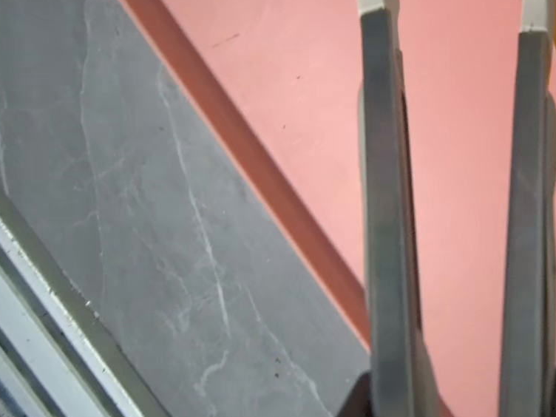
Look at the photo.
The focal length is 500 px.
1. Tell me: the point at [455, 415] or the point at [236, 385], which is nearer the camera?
the point at [455, 415]
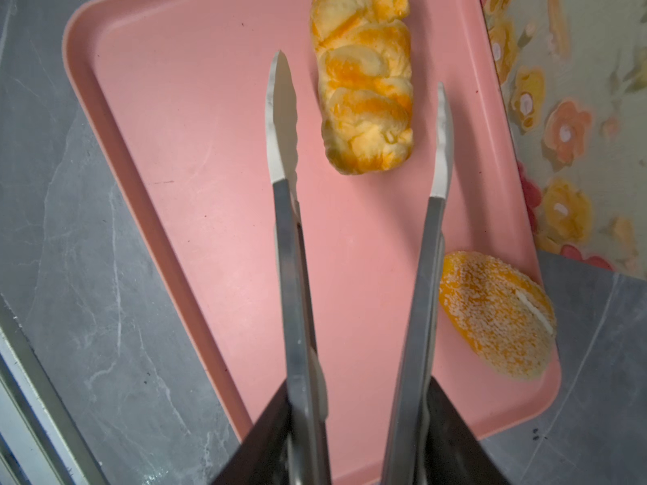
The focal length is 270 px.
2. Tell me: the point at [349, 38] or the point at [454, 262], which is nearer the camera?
the point at [349, 38]
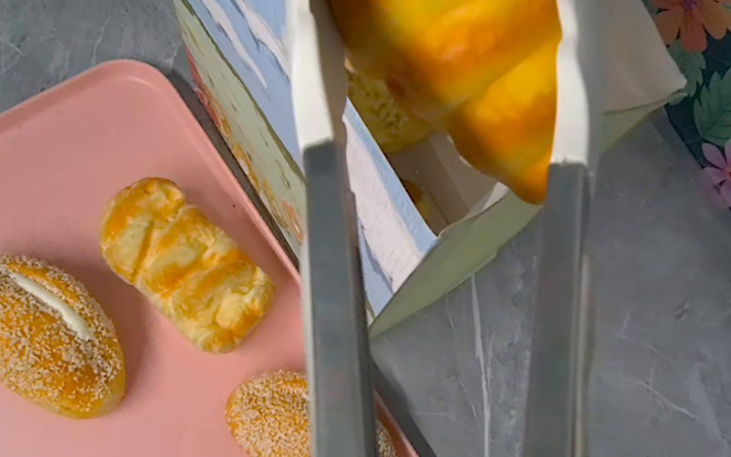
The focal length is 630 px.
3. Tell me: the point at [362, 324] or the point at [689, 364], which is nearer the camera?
the point at [362, 324]
